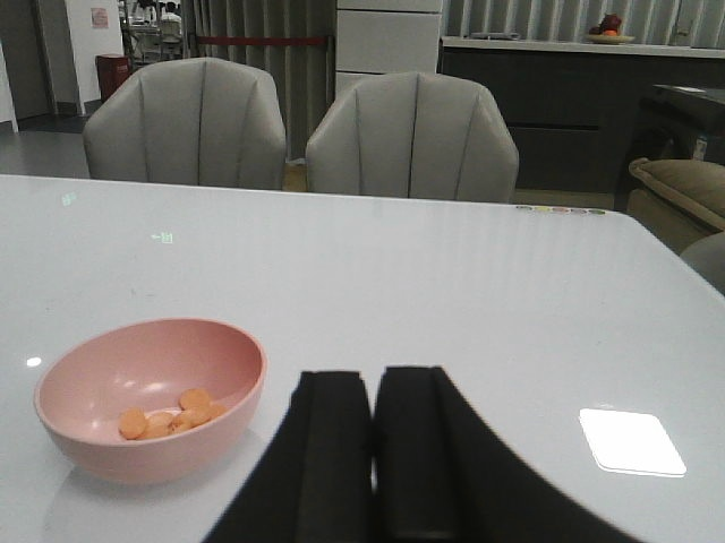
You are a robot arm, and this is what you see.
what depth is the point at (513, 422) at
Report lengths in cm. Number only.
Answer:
40.8
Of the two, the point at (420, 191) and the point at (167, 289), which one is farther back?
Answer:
point at (420, 191)
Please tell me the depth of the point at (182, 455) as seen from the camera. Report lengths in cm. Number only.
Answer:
30.7
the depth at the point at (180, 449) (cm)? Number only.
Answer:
30.3
